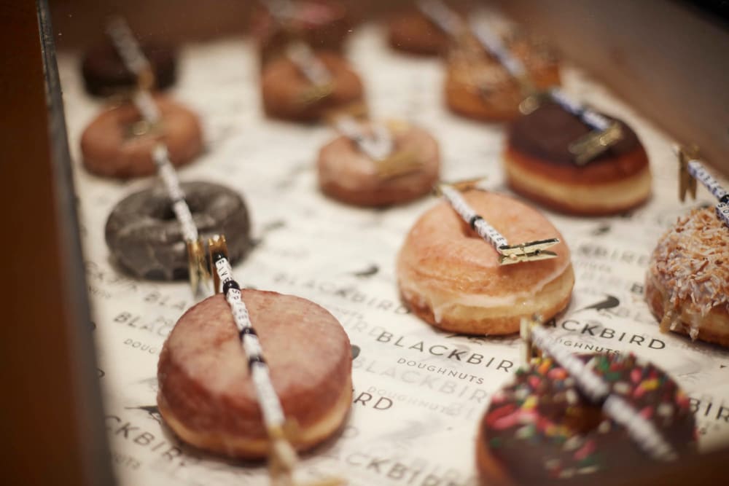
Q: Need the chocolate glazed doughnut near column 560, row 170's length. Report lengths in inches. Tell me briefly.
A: I'd say 3.3 inches.
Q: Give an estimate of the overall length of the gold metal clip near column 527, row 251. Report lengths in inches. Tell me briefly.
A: Around 1.1 inches, longest side.
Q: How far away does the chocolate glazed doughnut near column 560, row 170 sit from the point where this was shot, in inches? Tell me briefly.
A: Looks like 25.6 inches.
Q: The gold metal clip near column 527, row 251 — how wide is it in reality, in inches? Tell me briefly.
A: roughly 0.3 inches
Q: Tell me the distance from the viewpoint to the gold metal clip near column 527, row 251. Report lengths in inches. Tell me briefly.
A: It's about 21.8 inches away.
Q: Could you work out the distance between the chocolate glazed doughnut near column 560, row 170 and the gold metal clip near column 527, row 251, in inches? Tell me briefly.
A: roughly 4.4 inches
